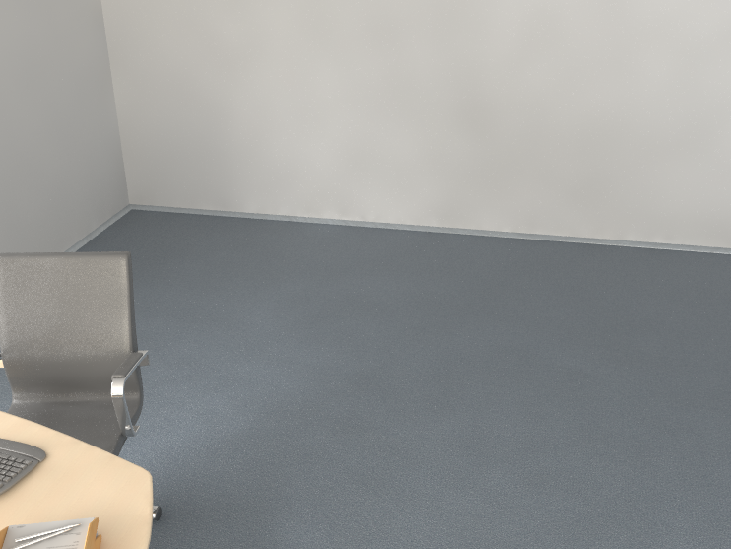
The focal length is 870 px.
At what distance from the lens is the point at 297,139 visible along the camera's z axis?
6.15m

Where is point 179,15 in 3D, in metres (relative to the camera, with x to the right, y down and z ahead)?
(-1.25, -1.74, 5.98)

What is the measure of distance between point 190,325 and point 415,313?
128 cm

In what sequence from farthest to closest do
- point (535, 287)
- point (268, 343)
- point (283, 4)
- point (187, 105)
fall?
point (187, 105)
point (283, 4)
point (535, 287)
point (268, 343)

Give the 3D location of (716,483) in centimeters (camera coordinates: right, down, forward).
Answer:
(146, 87, 359)

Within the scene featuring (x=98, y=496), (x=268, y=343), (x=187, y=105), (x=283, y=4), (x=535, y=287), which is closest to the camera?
(x=98, y=496)

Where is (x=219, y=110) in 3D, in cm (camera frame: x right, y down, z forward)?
(-103, -114, 620)

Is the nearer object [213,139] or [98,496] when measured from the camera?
[98,496]

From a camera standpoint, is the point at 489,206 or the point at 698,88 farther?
the point at 489,206

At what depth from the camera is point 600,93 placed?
18.3ft

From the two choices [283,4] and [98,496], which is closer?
[98,496]

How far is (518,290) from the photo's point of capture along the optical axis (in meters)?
5.29

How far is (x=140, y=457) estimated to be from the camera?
3790 mm

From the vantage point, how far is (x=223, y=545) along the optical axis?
3.28 metres

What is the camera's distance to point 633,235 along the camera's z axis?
5.89 m

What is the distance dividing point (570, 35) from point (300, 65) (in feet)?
5.80

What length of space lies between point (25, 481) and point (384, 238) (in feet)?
12.6

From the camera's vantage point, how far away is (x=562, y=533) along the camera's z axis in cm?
332

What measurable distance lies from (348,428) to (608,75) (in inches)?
116

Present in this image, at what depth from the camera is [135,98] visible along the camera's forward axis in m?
6.30

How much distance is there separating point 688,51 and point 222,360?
3.35 metres

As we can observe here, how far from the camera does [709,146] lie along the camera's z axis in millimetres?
5549

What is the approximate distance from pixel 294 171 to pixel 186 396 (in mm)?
2441
